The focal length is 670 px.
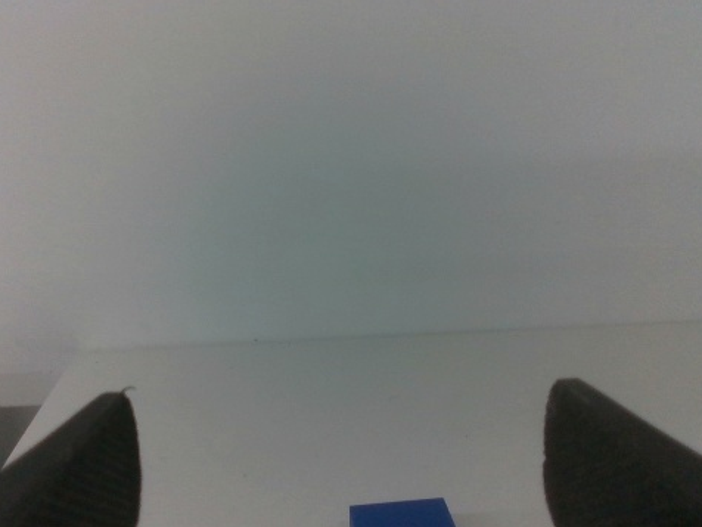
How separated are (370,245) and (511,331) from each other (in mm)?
168

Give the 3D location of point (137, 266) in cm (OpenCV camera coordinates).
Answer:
(-19.9, 0.3, 61.7)

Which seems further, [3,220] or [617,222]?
[617,222]

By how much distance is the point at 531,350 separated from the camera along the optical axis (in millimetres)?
633

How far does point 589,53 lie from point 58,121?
0.459m

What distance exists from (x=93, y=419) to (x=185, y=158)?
50.8 cm

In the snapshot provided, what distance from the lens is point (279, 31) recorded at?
1.824ft

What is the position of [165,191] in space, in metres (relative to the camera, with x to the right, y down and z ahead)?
(-0.167, -0.065, 0.595)

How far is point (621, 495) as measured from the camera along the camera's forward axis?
0.095m

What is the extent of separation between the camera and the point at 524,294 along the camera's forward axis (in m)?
0.658

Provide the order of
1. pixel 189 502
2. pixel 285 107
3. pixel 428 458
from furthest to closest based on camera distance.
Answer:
pixel 285 107 → pixel 428 458 → pixel 189 502

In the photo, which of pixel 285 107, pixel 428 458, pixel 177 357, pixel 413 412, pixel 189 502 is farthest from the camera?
pixel 177 357

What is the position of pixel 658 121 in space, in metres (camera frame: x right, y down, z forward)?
(0.272, -0.126, 0.609)

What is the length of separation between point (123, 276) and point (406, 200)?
274 mm

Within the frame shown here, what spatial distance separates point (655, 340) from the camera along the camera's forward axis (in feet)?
2.131

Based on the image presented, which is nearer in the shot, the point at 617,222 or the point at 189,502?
the point at 189,502

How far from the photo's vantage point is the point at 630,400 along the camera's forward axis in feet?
1.797

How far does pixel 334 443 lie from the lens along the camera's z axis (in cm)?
49.5

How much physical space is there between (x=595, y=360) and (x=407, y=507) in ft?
1.081

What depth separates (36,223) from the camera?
1.954 feet

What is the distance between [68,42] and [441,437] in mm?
437

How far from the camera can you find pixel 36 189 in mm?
585
